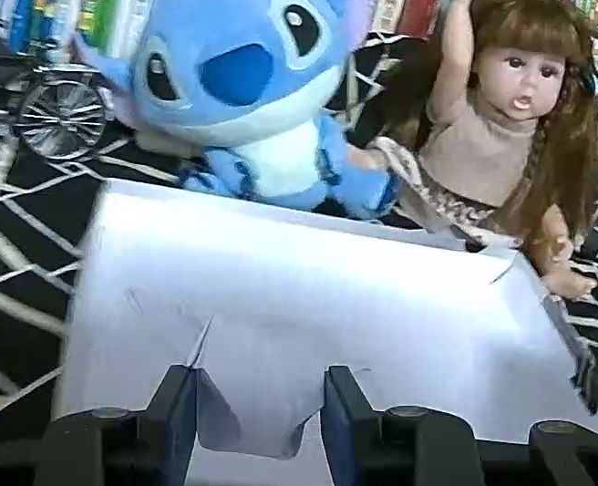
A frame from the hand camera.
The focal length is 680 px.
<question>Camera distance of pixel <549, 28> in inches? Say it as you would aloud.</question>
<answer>Eighteen inches.</answer>
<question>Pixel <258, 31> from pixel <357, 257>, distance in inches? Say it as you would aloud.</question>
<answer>Seven inches.</answer>
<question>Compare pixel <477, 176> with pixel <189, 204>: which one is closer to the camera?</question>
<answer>Pixel <189, 204>.</answer>
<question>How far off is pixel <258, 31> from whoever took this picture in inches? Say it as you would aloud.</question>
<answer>Sixteen inches.</answer>
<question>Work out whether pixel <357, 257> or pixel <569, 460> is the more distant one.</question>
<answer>Pixel <357, 257>.</answer>
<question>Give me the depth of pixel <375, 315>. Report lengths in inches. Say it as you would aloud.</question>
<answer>Seventeen inches.</answer>
